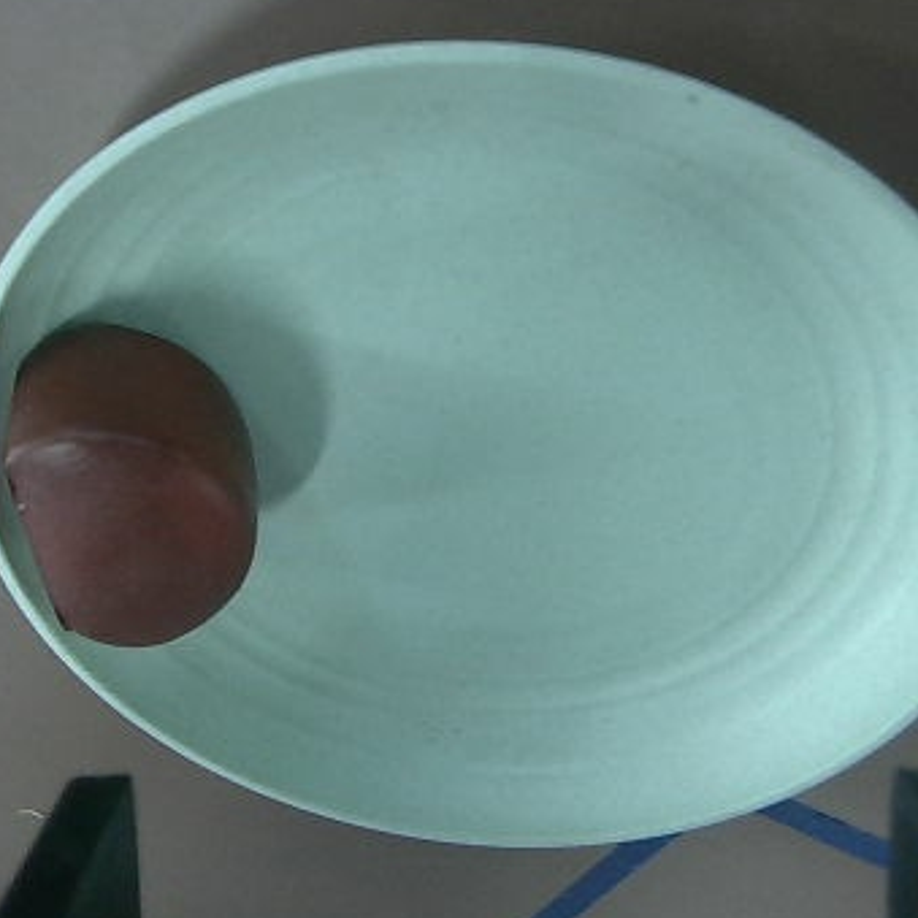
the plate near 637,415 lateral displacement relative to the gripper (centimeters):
right by 3
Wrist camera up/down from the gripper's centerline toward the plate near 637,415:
up
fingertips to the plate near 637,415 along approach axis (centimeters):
9
